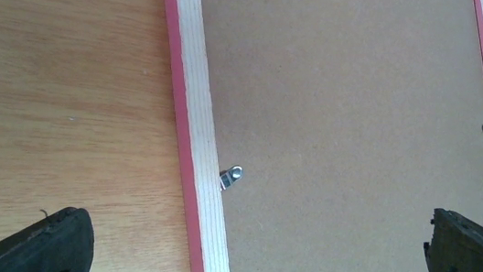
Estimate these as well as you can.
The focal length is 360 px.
| viewer distance to the small metal clip located at x=230, y=176 | 20.6 cm |
| lateral gap to the small metal clip located at x=230, y=176 | Left: 1.8 cm |
